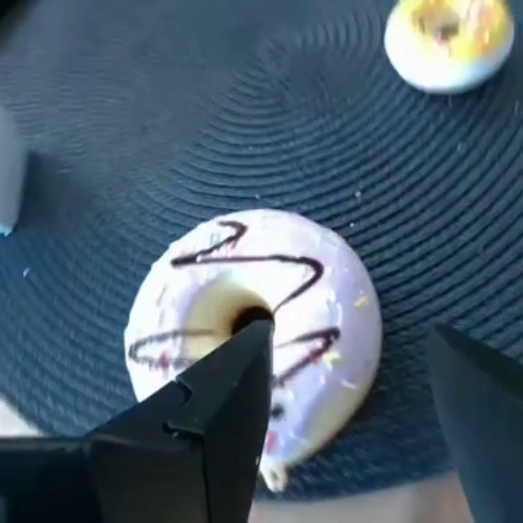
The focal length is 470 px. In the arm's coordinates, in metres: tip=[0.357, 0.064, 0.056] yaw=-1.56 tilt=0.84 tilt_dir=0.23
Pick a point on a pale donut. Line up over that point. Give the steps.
Pale donut: pixel (257, 259)
Spot straight below the gripper: (376, 376)
Error right in the picture ≈ -0.033 m
Error up in the picture ≈ 0.035 m
Picture right, in the arm's axes = (cos(yaw), sin(yaw)) = (cos(-1.56), sin(-1.56)) = (0.011, -1.000)
Picture up, in the arm's axes = (-sin(yaw), cos(yaw)) = (1.000, 0.011)
Move = error right · picture right + error up · picture up = -0.033 · (0.011, -1.000) + 0.035 · (1.000, 0.011) = (0.035, 0.033) m
Target = tip + move = (0.357, 0.064) + (0.035, 0.033) = (0.392, 0.097) m
Distance to move = √(0.035² + 0.033²) = 0.048 m
Lined up before moving (within 0.02 m)? 0.048 ≥ 0.02, so no
